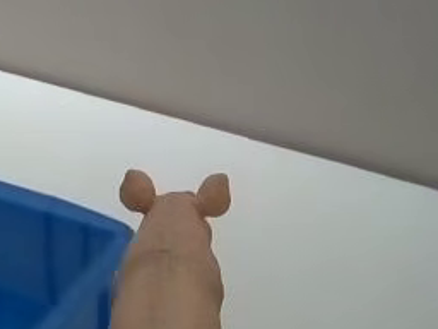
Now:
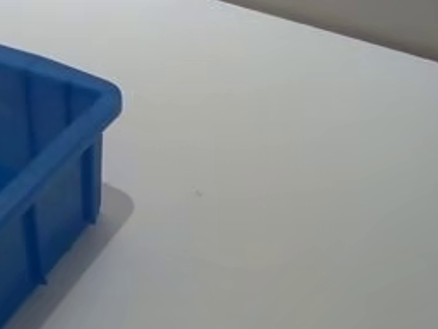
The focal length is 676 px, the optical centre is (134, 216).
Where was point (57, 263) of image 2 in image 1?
out of view
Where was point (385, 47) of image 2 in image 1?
[371, 171]
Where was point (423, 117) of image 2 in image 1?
[411, 239]
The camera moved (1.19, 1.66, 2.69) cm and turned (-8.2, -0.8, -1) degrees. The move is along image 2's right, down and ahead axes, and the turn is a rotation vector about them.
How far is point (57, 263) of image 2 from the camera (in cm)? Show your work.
Same point in image 1: out of view, so can't triangulate
Estimated depth ≈ 32.8 cm
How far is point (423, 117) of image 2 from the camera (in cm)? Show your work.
Same point in image 1: (411, 239)
Lens distortion: small
Corrected for the turn = (411, 239) rotated by (8.2, 0.8, 1) degrees = (424, 147)
Parallax in y = 147 - 117 = 30 px
Pixels from centre = 147 - 216 = -69 px
Depth = (focal length × move down - pixels from centre × move ahead) / parallax = (676 × 1.66 - (-69) × 2.69) / 30 = (1122.16 - (-185.61)) / 30 = 1307.77 / 30 = 43.6 cm
